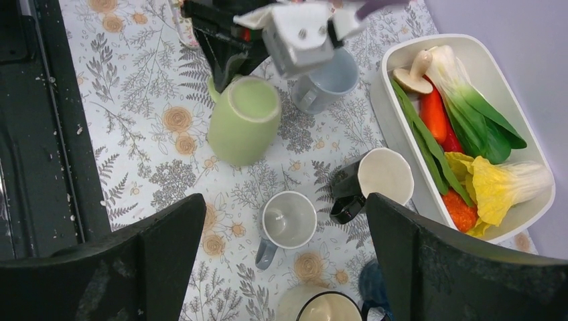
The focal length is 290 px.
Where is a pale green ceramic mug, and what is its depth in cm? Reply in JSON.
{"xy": [247, 110], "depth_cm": 30.0}
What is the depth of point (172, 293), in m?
0.108
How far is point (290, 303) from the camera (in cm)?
36.5
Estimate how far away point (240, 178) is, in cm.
42.9
